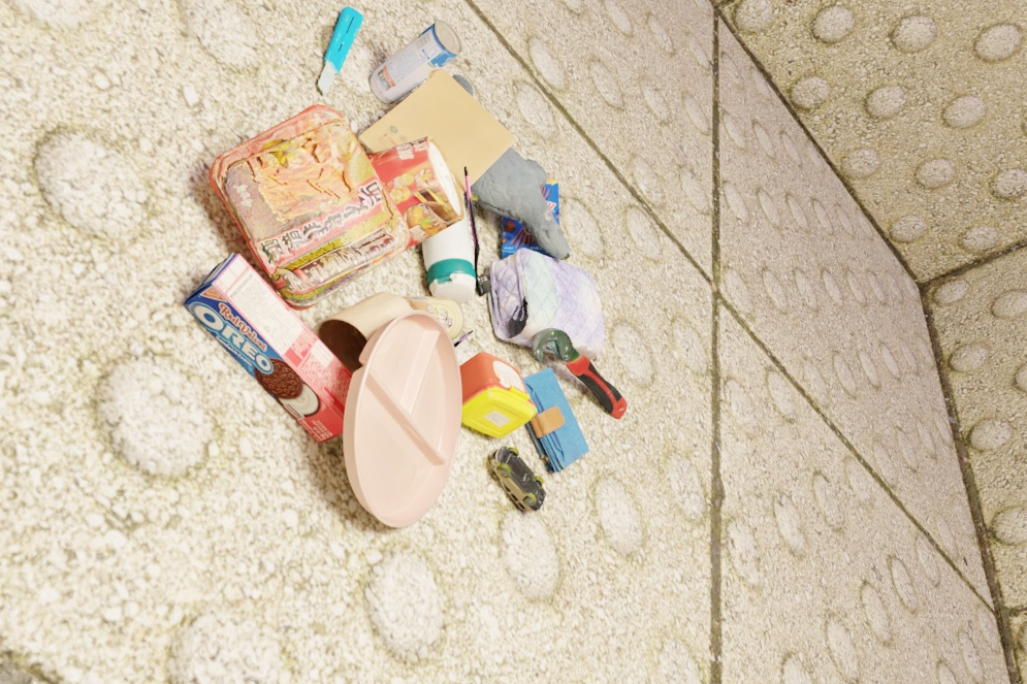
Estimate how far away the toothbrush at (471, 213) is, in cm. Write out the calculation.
Opposite edges: (466, 167), (483, 295)
Physical size across the line of sight ≈ 17.4 cm
Size in pixels = sqrt((483 - 466)^2 + (295 - 167)^2) = 129 px
Focal length ≈ 950 px
Depth = focal length * physical size / size in pixels = 950 * 17.4 / 129 = 128.1 cm
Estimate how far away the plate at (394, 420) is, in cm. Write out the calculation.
Opposite edges: (413, 310), (396, 528)
Physical size across the line of sight ≈ 23.2 cm
Size in pixels = sqrt((413 - 396)^2 + (528 - 310)^2) = 219 px
Depth = focal length * physical size / size in pixels = 950 * 23.2 / 219 = 100.6 cm
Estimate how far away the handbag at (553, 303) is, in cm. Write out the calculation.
Opposite edges: (488, 305), (602, 306)
Physical size across the line of sight ≈ 16.3 cm
Size in pixels = sqrt((602 - 488)^2 + (306 - 305)^2) = 114 px
Depth = focal length * physical size / size in pixels = 950 * 16.3 / 114 = 135.8 cm
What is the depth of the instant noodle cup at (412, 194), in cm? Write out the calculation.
Opposite edges: (399, 145), (441, 230)
Physical size across the line of sight ≈ 11.5 cm
Size in pixels = sqrt((441 - 399)^2 + (230 - 145)^2) = 95 px
Depth = focal length * physical size / size in pixels = 950 * 11.5 / 95 = 115.0 cm
